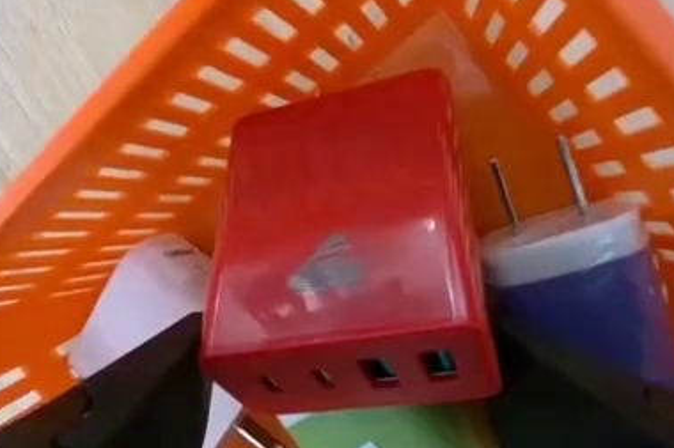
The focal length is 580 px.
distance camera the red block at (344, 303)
8.2 cm
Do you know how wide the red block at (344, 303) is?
4.0 cm
